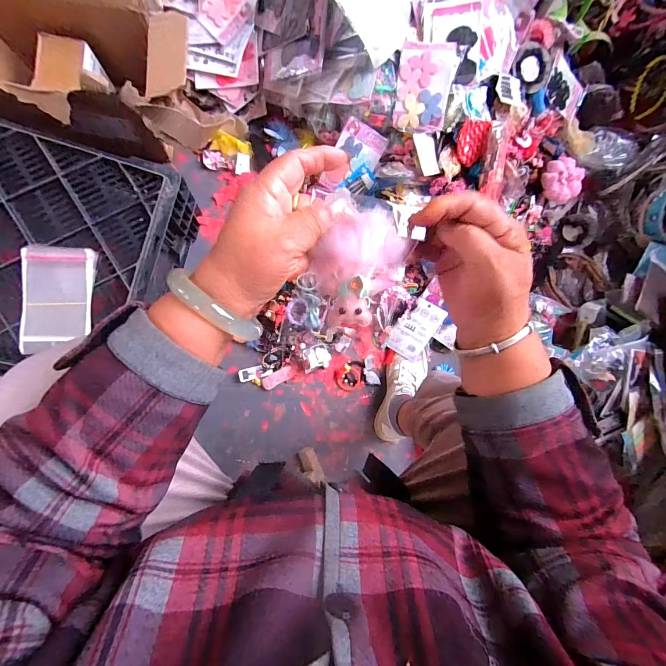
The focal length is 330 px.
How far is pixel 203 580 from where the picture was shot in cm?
19.9

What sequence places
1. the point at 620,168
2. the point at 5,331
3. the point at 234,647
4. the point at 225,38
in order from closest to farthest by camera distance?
the point at 234,647 → the point at 5,331 → the point at 225,38 → the point at 620,168

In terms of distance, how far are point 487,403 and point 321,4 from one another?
748mm

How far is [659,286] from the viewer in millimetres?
748

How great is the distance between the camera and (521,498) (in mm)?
270

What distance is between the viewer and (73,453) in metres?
0.20

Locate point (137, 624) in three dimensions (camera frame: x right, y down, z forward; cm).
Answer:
(-10.1, 15.0, 17.1)

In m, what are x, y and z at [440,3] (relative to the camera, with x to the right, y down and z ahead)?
(0.196, -0.598, 0.602)

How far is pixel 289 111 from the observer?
71.1 centimetres

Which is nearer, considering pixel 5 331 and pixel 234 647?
pixel 234 647

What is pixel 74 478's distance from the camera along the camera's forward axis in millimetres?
205

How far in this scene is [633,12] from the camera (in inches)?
30.80

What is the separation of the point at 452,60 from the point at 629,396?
0.78 meters

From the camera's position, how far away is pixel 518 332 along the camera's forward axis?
256 millimetres

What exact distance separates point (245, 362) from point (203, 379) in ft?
1.75

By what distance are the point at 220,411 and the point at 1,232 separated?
48.2 cm

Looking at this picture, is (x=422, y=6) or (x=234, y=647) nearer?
(x=234, y=647)

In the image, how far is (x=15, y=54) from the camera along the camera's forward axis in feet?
2.02

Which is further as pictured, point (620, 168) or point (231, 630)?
point (620, 168)

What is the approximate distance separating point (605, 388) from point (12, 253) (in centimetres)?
112.5

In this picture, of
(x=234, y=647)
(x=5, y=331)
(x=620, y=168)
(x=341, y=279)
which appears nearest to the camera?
(x=234, y=647)

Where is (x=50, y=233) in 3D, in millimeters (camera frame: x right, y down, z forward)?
(-455, -160, 534)

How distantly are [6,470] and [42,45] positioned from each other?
75.8 cm
